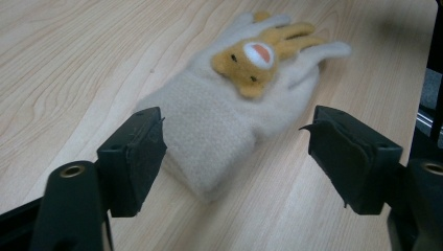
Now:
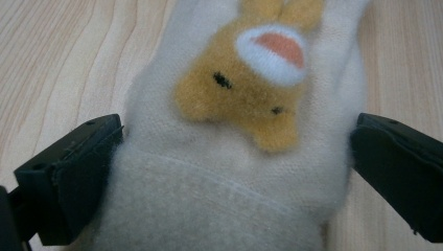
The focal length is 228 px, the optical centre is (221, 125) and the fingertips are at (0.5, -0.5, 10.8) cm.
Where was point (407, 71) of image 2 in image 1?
[348, 109]
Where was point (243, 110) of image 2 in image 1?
[238, 72]
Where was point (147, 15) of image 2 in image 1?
[210, 27]
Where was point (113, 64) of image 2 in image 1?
[183, 46]
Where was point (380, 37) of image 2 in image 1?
[341, 85]
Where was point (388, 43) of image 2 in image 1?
[344, 90]
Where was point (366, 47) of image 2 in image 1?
[329, 87]
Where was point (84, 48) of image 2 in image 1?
[171, 32]
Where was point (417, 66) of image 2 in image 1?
[356, 108]
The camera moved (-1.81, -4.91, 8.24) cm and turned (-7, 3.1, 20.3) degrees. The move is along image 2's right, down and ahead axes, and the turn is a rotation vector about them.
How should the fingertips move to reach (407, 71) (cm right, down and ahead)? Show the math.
Same point in image 1: (348, 109)
Lens distortion: small
Corrected for the turn = (348, 109) rotated by (7, -3.1, -20.3) degrees = (318, 41)
Disparity in x = 318 - 407 = -89 px
Pixels from centre = 318 - 221 = 97 px
Depth = (focal length * move right - pixels from centre * move ahead) / disparity = (228 * (-1.81) - 97 * 8.24) / (-89) = (-412.68 - 799.28) / (-89) = -1211.96 / (-89) = 13.6 cm
Right of the camera ~ 11.3 cm
Down from the camera ~ -3.3 cm
From the fingertips = (right, down, depth) - fingertips = (11.3, -3.3, 13.6) - (0.5, -0.5, 10.8) = (10.8, -2.8, 2.8) cm
Between the fingers? no
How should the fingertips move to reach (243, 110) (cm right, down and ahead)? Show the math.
Same point in image 1: (238, 72)
Lens distortion: small
Corrected for the turn = (238, 72) rotated by (7, -3.1, -20.3) degrees = (201, 42)
Disparity in y = 42 - 110 = -68 px
Pixels from centre = 42 - 125 = -83 px
Depth = (focal length * move down - pixels from centre * move ahead) / disparity = (228 * (-4.91) - (-83) * 8.24) / (-68) = (-1119.48 - (-683.92)) / (-68) = -435.56 / (-68) = 6.4 cm
Right of the camera = (x - centre x) * depth / focal length = (243 - 221) * 6.4 / 228 = 0.6 cm
Down from the camera = (y - centre y) * depth / focal length = (110 - 125) * 6.4 / 228 = -0.4 cm
From the fingertips = (right, down, depth) - fingertips = (0.6, -0.4, 6.4) - (0.5, -0.5, 10.8) = (0.1, 0.1, -4.4) cm
Between the fingers? maybe
